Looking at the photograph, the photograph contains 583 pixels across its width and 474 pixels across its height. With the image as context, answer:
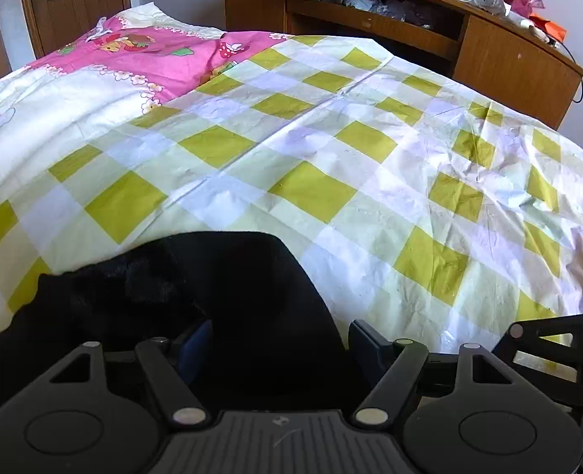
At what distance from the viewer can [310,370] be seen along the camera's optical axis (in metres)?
0.152

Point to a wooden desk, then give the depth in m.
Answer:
[486, 51], 0.590 m

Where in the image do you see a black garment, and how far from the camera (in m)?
[194, 288], 0.177 m

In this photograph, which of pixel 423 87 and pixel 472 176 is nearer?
pixel 472 176

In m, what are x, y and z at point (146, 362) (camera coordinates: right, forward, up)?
(-0.042, 0.078, -0.036)

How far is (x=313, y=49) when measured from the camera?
0.456m

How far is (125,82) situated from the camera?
329 mm

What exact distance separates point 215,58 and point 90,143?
248 millimetres

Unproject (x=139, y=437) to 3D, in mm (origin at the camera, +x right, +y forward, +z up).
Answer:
(-30, 47, -40)

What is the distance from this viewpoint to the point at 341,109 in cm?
35.0

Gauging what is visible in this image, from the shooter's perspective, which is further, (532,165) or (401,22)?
(401,22)

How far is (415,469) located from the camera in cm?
4.2

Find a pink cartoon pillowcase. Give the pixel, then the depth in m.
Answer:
(144, 59), 0.364 m

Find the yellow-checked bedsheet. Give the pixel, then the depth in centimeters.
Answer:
[319,171], 26.8 centimeters

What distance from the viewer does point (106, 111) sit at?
30.2 centimetres

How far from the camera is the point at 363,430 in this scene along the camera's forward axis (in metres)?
0.054

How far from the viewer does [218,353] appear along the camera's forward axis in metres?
0.160

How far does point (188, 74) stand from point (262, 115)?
16.9 cm

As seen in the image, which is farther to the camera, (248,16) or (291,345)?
(248,16)

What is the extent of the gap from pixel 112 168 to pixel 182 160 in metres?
0.068

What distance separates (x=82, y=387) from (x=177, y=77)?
1.436ft
